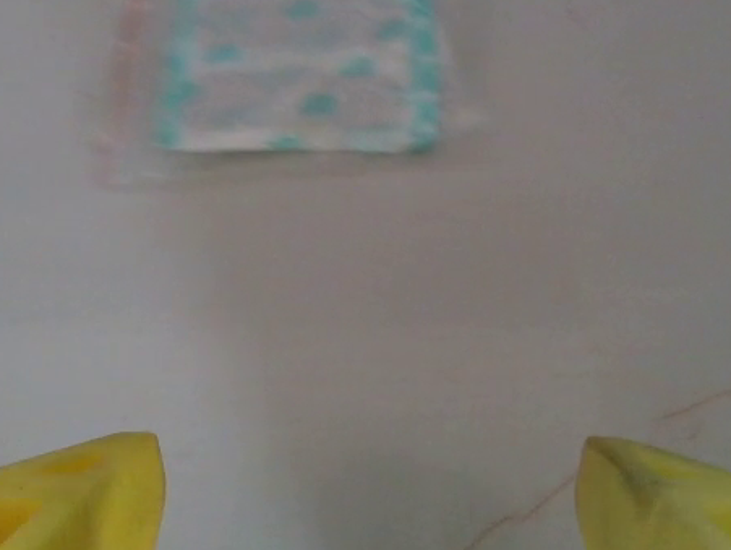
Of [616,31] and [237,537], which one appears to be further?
[616,31]

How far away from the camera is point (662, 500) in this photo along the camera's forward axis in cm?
7.2

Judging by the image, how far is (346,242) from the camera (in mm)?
188

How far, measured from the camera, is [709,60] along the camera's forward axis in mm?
210

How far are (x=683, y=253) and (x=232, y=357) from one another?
0.441ft

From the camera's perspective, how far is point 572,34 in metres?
0.21

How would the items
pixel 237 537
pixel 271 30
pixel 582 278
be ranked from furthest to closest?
1. pixel 271 30
2. pixel 582 278
3. pixel 237 537

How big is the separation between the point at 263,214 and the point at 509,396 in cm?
8.8

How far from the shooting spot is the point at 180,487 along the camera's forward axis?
0.17 m

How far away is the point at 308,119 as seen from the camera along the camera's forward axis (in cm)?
19.9

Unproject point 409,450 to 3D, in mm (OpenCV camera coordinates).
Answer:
(12, 46, 170)

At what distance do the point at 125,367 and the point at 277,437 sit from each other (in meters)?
0.05

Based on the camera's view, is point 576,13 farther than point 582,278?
Yes

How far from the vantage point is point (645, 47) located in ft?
0.69

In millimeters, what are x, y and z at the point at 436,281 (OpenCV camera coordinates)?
(21, 2, 185)

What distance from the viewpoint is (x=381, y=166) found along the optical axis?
0.645 feet

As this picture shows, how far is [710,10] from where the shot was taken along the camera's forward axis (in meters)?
0.22

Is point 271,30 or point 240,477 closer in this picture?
point 240,477

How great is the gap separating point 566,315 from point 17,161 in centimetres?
17.4

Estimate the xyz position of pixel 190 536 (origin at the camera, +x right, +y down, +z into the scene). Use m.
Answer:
(-0.044, 0.065, 0.163)

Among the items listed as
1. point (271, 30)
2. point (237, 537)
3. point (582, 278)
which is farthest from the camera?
point (271, 30)

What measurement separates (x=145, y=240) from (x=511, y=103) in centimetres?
12.3

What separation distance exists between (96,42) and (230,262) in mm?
95
